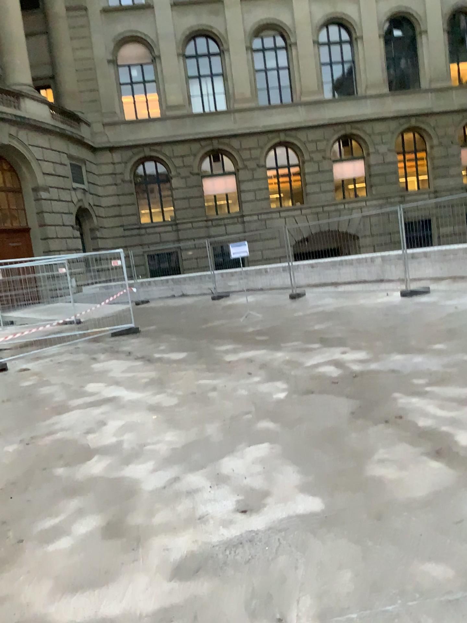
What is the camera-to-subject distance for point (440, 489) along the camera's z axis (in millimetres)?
2861

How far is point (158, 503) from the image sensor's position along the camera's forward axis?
124 inches

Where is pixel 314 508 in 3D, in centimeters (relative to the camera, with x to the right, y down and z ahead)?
(45, 112, 283)

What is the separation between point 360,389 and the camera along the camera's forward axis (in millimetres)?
4949

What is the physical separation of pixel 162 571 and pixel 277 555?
0.54 metres

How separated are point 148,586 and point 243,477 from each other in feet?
3.75

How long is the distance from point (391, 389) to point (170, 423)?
207 cm

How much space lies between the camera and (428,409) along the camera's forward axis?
4.16m

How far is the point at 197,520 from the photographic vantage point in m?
2.86

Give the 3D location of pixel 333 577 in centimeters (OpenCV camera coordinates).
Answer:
(43, 117, 222)

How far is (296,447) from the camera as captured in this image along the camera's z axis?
3764 mm

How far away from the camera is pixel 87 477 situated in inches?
147

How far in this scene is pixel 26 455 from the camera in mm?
4383

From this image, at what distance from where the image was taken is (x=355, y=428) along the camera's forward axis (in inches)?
157

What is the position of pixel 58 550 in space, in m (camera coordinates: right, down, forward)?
(-0.93, 1.31, 2.75)
